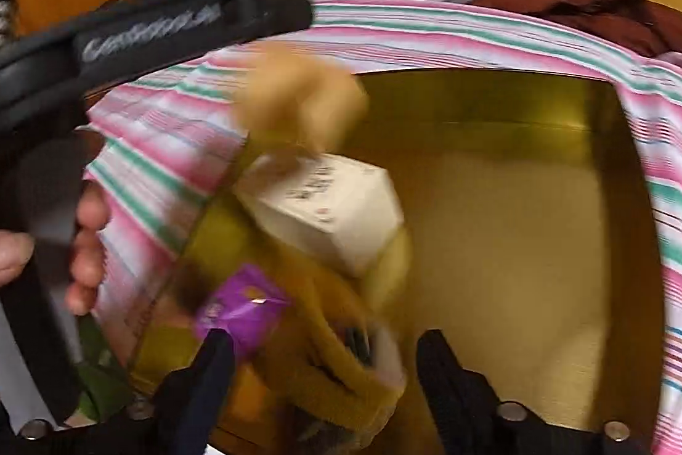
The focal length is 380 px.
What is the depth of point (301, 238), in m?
0.25
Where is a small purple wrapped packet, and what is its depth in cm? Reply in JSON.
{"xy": [238, 309], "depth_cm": 21.7}
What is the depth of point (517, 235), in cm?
21.9
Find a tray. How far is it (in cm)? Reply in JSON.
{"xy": [627, 235], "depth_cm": 17.0}
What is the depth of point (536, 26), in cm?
33.0
